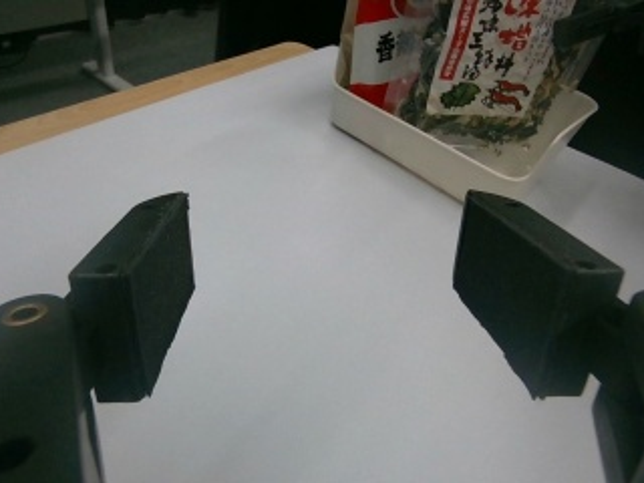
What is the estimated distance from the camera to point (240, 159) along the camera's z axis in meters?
0.414

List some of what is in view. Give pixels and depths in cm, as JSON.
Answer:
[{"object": "bag", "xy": [465, 51], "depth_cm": 39.7}]

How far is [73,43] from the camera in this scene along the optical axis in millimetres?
1974

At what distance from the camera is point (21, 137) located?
401mm

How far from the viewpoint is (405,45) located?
0.431 meters

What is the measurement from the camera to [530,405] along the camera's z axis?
28.4 cm

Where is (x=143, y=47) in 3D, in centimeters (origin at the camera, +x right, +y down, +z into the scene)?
(-87.3, -95.1, 208.3)

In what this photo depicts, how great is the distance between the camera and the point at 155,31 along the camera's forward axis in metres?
2.242

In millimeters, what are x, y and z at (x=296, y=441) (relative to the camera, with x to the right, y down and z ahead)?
(-14, 109, 237)

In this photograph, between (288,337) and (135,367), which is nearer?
(135,367)

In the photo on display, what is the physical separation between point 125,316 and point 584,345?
8.1 cm

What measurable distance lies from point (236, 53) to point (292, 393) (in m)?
1.497

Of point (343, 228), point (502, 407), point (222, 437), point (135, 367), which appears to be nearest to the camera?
point (135, 367)

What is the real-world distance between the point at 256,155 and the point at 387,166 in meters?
0.134

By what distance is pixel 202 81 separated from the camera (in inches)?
21.61

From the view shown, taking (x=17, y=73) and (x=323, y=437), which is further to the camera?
(x=17, y=73)

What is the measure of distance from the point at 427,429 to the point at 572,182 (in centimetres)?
37.3

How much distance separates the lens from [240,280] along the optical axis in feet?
1.011
